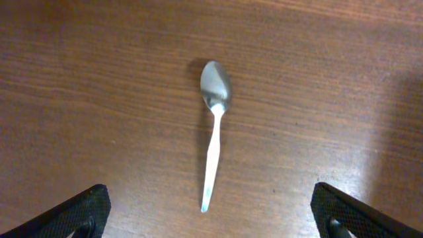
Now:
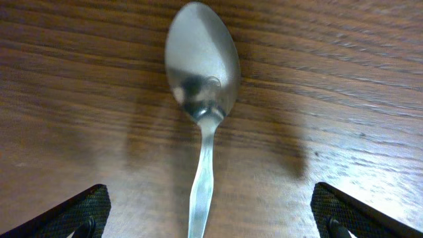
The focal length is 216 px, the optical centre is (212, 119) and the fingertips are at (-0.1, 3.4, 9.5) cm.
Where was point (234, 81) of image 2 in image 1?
[229, 96]
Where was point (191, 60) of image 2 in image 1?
[211, 85]
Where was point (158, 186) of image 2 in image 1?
[186, 154]
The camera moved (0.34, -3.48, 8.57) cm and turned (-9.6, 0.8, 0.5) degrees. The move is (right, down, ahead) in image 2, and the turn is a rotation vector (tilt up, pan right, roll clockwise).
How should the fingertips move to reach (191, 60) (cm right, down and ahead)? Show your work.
In image 1: (211, 85)
Lens distortion: small, but the shift is too small to rely on once the turn is undone
Estimated depth ≈ 7.6 cm
Right of the camera = (x - centre x) × depth / focal length = (191 - 212) × 7.6 / 216 = -0.7 cm
Down from the camera = (y - centre y) × depth / focal length = (60 - 119) × 7.6 / 216 = -2.1 cm
From the fingertips = (right, down, depth) - fingertips = (-0.7, -2.1, 7.6) - (-0.1, 3.4, 9.5) = (-0.6, -5.5, -1.9) cm
Is that point where the fingertips would close? no
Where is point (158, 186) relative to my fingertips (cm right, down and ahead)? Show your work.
In image 1: (186, 154)
Lens distortion: small
Without the rotation = (186, 154) rotated by (9.6, -0.8, -0.5) degrees = (183, 118)
Parallax in y = 118 - 186 = -68 px
Pixels from centre = 118 - 119 = -1 px
Depth = (focal length × move down - pixels from centre × move ahead) / parallax = (216 × (-3.48) - (-1) × 8.57) / (-68) = (-751.68 - (-8.57)) / (-68) = -743.11 / (-68) = 10.9 cm
Right of the camera = (x - centre x) × depth / focal length = (158 - 212) × 10.9 / 216 = -2.7 cm
Down from the camera = (y - centre y) × depth / focal length = (186 - 119) × 10.9 / 216 = 3.4 cm
From the fingertips = (right, down, depth) - fingertips = (-2.7, 3.4, 10.9) - (-0.1, 3.4, 9.5) = (-2.6, 0.0, 1.4) cm
Is that point where the fingertips would close? maybe
